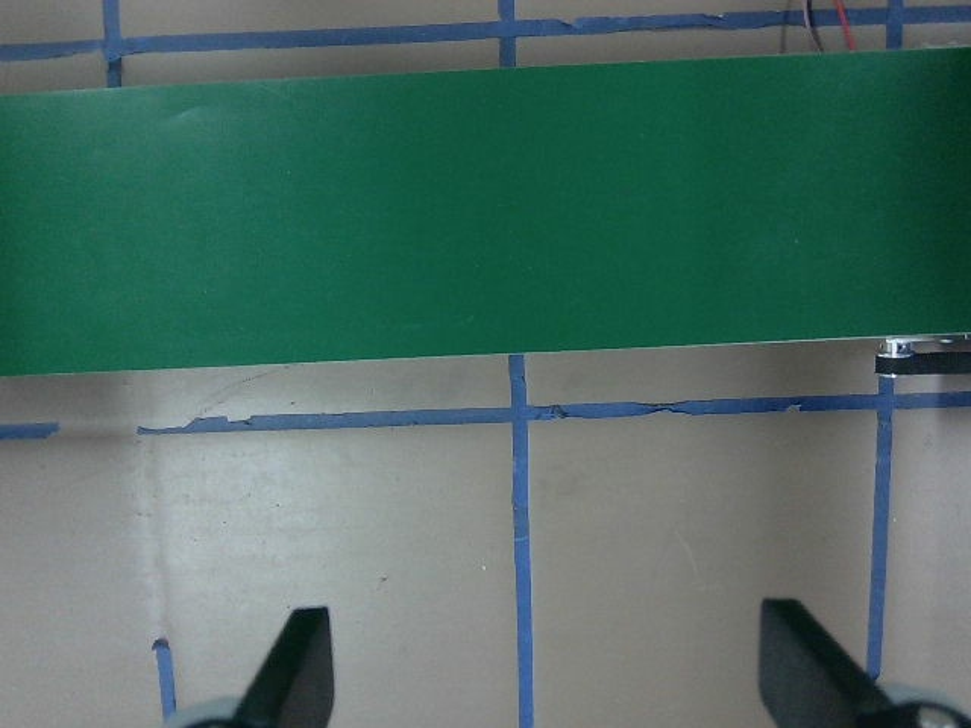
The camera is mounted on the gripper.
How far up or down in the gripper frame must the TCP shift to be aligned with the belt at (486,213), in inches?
It's 4.5 inches up.
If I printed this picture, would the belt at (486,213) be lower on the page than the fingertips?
No.
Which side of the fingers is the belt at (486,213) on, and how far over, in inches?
Roughly 0.5 inches left.
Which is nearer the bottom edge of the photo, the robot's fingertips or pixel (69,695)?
Pixel (69,695) is nearer the bottom of the photo than the robot's fingertips.
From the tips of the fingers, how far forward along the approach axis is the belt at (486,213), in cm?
Approximately 22.9 centimetres.
